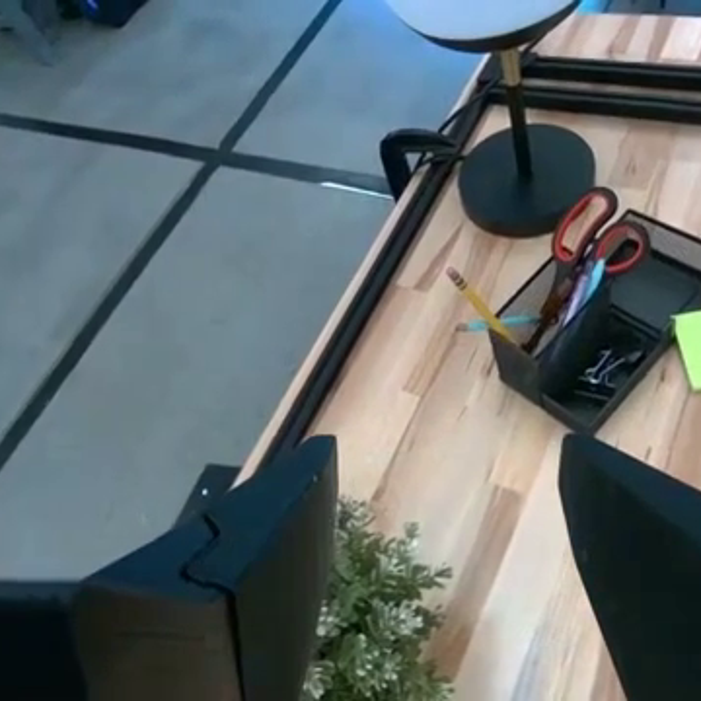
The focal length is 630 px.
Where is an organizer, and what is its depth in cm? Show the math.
Location: (622, 322)
Edge pixels: (529, 398), (675, 229)
Apparent span = √((675 − 529)² + (398 − 229)²) = 223 px
Physical span ≈ 21.6 cm
Distance = focal length × physical span ÷ apparent span = 630 × 21.6 ÷ 223 = 61.0 cm
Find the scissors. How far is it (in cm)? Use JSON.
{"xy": [592, 259], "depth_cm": 50.1}
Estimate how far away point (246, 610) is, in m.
0.061
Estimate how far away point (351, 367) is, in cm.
67.0
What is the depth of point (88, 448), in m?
1.771
